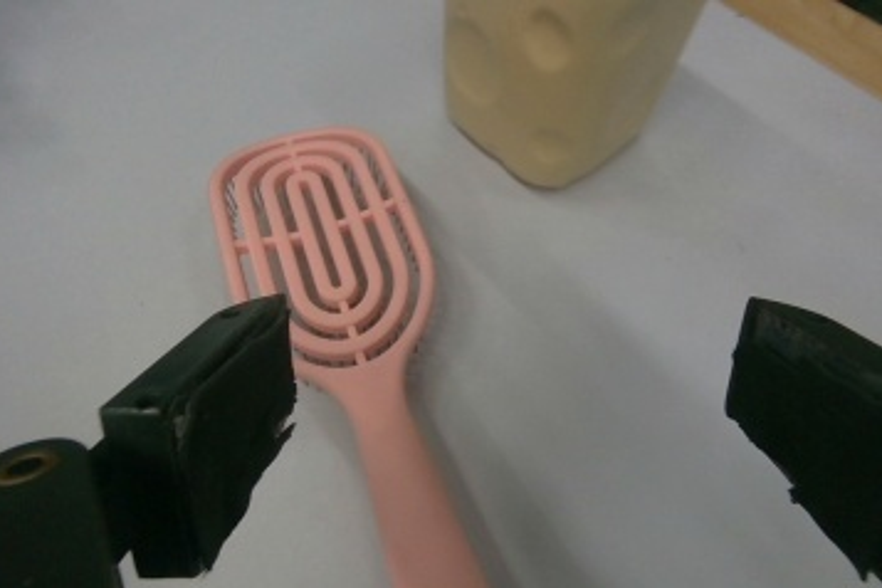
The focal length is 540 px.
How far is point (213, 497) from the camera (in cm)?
6.9
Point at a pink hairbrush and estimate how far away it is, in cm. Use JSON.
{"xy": [319, 235], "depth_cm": 21.0}
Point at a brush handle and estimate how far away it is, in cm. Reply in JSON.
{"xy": [428, 554], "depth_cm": 15.8}
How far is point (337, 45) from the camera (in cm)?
29.7
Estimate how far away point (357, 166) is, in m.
0.217
